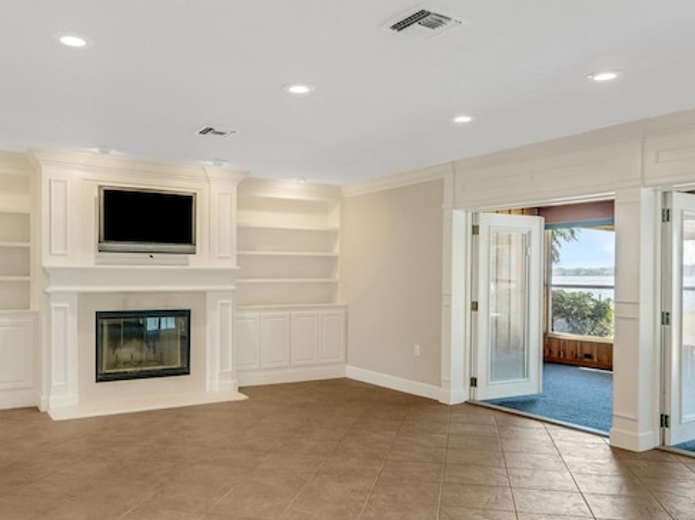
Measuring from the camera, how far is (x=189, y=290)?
20.3 feet

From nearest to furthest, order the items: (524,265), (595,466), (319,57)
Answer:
(319,57) < (595,466) < (524,265)

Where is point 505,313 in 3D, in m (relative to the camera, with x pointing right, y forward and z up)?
(1.74, 6.48, -0.60)

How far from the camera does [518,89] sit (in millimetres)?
3684

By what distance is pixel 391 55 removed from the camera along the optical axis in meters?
3.10

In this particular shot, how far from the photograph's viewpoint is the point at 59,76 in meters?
3.43

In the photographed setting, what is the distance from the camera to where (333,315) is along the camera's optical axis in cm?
755

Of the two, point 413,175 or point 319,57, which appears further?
point 413,175

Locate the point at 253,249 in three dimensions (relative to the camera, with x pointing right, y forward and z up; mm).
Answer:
(-1203, 7415, 135)

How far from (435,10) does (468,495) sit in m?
2.75

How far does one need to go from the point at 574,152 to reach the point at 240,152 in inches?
117

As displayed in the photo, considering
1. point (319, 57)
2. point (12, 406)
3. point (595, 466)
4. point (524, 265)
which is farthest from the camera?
point (524, 265)

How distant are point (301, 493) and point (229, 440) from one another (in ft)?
4.19

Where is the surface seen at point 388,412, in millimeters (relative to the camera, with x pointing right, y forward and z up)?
(397, 5700, -1499)

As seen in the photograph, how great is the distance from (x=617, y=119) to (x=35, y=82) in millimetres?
4007

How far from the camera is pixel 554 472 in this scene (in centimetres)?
401

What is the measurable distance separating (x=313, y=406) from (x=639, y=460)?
2.96m

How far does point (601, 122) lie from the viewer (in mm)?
4504

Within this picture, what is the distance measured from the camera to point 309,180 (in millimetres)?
7312

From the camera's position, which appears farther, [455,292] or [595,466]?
[455,292]

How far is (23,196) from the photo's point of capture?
19.4 ft

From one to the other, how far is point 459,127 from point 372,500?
284 centimetres

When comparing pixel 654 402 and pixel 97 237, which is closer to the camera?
pixel 654 402
